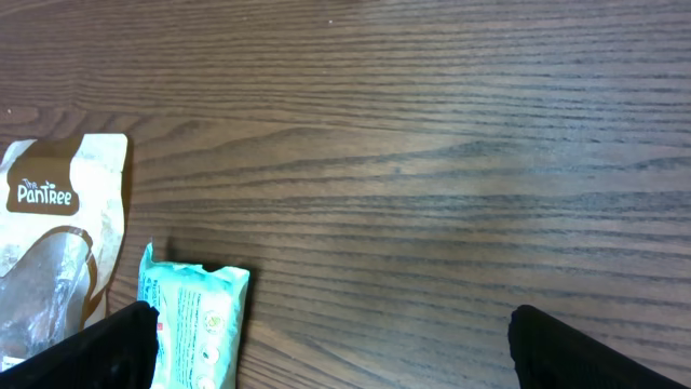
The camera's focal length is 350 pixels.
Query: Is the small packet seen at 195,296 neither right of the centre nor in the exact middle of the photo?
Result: yes
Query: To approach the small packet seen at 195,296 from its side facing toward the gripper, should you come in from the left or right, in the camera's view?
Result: right
